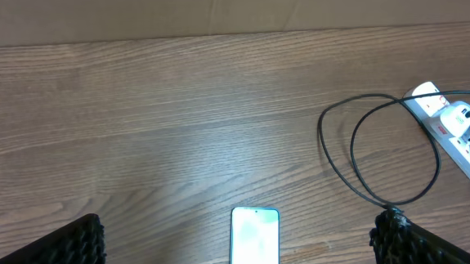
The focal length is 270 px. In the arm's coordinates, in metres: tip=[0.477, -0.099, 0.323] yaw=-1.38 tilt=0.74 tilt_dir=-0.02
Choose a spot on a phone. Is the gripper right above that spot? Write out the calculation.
Phone: at (255, 226)
Going straight down, the gripper lands at: (189, 210)
Error right in the picture ≈ 0.102 m
Error up in the picture ≈ -0.024 m
Picture right, in the arm's axes = (cos(yaw), sin(yaw)) = (cos(-1.38), sin(-1.38)) = (0.190, -0.982)
Picture up, in the arm's axes = (-sin(yaw), cos(yaw)) = (0.982, 0.190)
Move = error right × picture right + error up × picture up = 0.102 × (0.190, -0.982) + (-0.024) × (0.982, 0.190) = (-0.004, -0.105) m
Target = tip + move = (0.477, -0.099) + (-0.004, -0.105) = (0.473, -0.204) m
Distance to move = √((-0.004)² + (-0.105)²) = 0.105 m
Lined up (within 0.02 m)? 0.105 ≥ 0.02, so no
